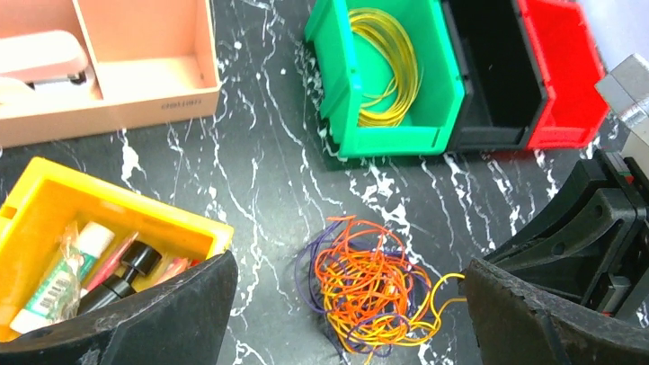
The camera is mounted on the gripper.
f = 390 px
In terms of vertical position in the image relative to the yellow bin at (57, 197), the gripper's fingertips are further down.
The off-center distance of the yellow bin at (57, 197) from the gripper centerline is 182 millimeters to the left.
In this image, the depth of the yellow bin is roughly 238 millimeters.
